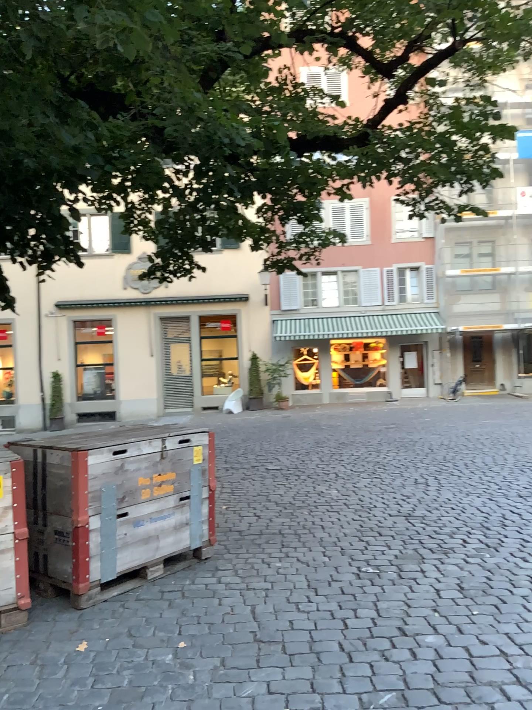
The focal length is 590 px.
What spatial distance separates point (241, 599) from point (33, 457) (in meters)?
1.55

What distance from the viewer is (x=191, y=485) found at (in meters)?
4.30

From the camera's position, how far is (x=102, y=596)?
3.63m

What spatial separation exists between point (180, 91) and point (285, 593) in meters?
3.64

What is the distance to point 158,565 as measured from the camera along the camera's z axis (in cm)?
409

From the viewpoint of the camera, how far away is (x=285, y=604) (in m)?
3.48

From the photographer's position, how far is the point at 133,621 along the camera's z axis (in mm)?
3295

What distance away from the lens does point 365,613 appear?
3.34 metres

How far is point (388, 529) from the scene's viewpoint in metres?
4.89

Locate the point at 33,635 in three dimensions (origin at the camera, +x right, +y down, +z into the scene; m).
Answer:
(-1.24, 1.54, 3.17)

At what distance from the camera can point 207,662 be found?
2.86m

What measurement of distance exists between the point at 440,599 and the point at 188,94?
12.8ft

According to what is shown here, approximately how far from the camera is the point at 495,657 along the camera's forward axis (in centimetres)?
284

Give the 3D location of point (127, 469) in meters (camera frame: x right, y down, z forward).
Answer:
(-0.89, 0.79, 3.84)

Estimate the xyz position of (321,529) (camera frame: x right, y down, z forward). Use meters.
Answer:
(0.47, 1.52, 4.94)

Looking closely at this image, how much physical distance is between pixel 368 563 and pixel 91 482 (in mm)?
1980
